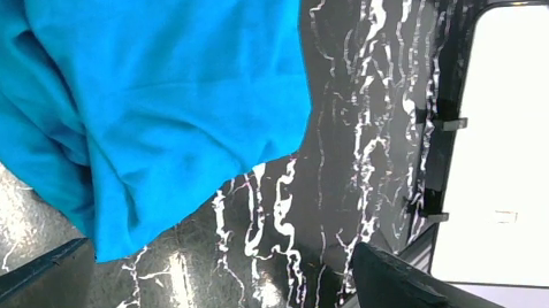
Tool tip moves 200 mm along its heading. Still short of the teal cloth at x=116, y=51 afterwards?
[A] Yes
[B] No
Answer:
[B]
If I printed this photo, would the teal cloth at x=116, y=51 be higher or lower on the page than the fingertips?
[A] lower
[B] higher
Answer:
[B]
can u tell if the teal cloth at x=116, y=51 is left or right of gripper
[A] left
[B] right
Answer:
[A]
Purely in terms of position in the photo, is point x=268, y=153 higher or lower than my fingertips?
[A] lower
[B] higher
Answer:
[B]
